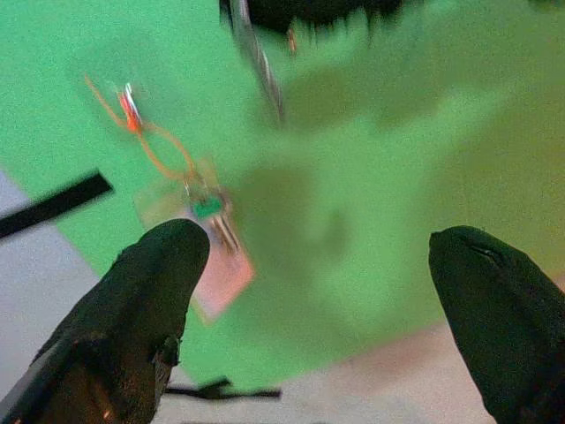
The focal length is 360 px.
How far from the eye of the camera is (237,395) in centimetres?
36.7

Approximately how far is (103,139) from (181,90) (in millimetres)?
57

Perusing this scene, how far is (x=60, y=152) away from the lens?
0.22 meters

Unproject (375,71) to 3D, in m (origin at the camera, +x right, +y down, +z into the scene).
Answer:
(0.058, -0.090, 0.228)

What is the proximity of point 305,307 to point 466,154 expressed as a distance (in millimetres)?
181

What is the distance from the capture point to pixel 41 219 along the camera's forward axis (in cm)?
23.8

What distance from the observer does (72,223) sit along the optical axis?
243mm

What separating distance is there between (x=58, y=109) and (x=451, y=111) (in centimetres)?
25.2

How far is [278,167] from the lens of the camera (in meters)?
0.25

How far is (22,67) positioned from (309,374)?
0.35m

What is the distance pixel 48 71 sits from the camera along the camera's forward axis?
0.20m

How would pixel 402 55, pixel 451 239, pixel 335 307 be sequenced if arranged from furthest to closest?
pixel 335 307, pixel 402 55, pixel 451 239

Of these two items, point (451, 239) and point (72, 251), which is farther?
point (72, 251)

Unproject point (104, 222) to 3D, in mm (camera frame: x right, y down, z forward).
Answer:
(-125, 6, 246)

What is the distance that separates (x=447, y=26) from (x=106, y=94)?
0.21 meters

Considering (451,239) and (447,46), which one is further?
(447,46)

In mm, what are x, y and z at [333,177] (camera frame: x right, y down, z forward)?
(35, -25, 258)

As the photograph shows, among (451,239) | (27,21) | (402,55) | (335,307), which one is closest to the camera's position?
(451,239)

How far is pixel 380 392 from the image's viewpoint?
407 mm

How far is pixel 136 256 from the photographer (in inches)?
3.09

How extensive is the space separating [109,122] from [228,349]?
219 mm

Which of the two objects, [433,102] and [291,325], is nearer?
[433,102]

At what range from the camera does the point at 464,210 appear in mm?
290
